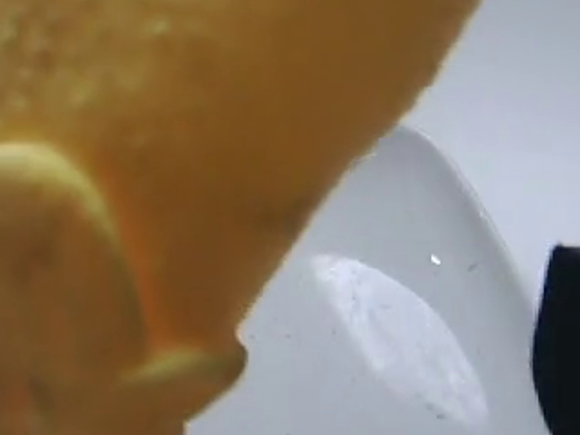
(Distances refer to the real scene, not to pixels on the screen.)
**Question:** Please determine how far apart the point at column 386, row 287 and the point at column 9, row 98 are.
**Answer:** Approx. 25.2 cm

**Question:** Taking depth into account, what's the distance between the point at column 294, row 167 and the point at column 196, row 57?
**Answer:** Approx. 1.8 cm

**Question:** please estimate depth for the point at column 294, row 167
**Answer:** Approx. 10.4 cm

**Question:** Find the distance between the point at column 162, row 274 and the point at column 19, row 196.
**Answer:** Approx. 1.9 cm

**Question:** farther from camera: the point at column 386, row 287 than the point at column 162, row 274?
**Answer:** Yes

